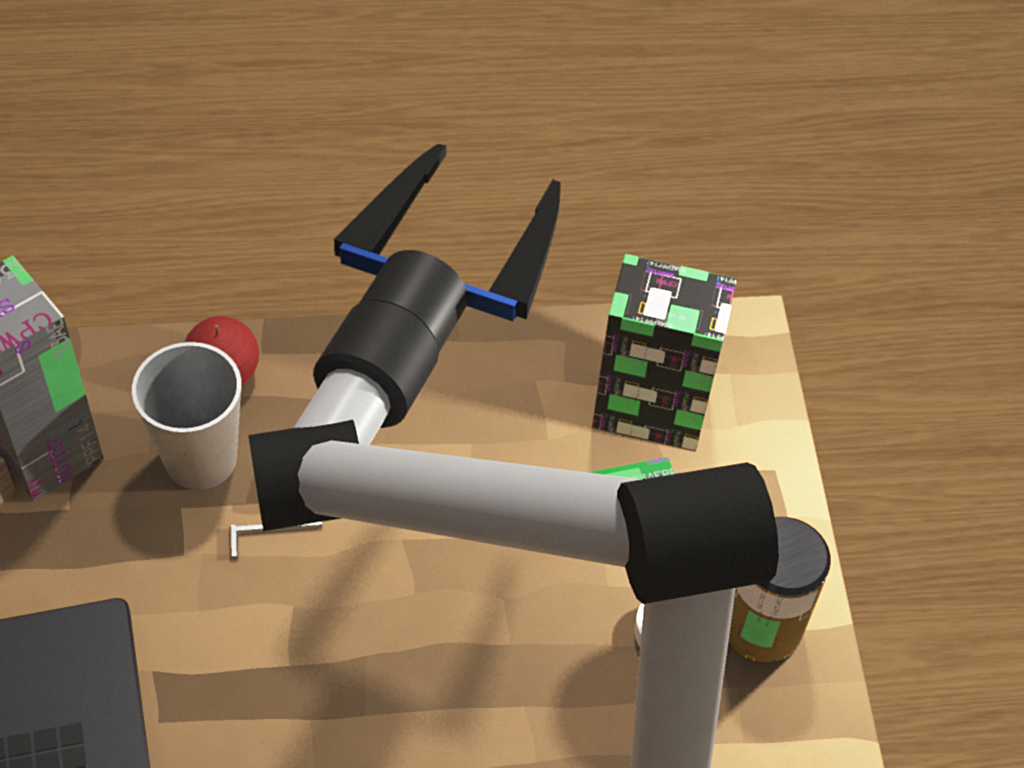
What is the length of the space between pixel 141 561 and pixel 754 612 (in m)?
0.48

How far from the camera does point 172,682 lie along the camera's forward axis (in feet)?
4.42

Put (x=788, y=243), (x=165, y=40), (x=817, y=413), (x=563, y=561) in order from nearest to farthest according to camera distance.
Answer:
(x=563, y=561) → (x=817, y=413) → (x=788, y=243) → (x=165, y=40)

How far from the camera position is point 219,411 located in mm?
1445

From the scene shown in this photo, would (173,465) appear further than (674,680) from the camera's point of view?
Yes

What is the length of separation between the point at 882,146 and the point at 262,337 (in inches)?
66.25

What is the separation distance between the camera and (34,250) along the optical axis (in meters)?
2.75

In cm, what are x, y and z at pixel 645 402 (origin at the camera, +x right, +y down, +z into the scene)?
(10.9, 1.5, 144.2)

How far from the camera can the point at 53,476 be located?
1.42 meters

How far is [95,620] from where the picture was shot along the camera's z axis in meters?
1.36

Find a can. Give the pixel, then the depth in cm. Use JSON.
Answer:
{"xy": [783, 600], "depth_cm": 128.5}

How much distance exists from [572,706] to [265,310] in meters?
1.46

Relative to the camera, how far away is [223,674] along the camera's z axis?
53.21 inches

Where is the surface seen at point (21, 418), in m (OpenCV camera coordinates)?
(-0.373, 0.026, 1.341)

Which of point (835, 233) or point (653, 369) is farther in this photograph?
point (835, 233)

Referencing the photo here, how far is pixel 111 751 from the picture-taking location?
51.20 inches

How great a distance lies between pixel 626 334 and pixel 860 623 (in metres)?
1.20

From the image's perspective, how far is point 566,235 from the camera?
281.0 cm

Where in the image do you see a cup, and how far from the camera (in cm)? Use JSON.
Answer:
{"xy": [191, 401], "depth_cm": 144.1}
